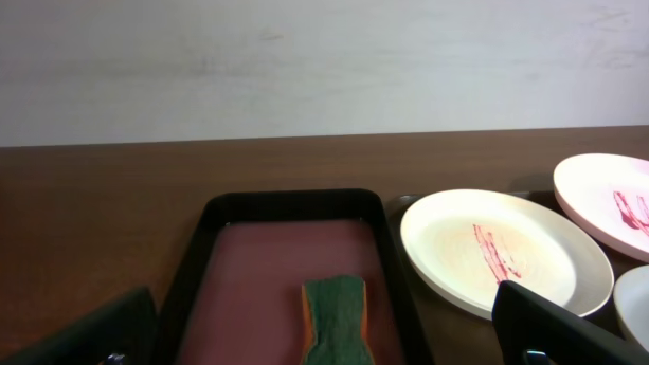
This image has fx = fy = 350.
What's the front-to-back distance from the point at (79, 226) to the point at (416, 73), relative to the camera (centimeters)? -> Around 18.0 cm.
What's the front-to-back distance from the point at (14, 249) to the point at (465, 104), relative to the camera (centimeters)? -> Around 24.5 cm.
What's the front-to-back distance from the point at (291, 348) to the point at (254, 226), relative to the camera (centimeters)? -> Around 13.0 cm.
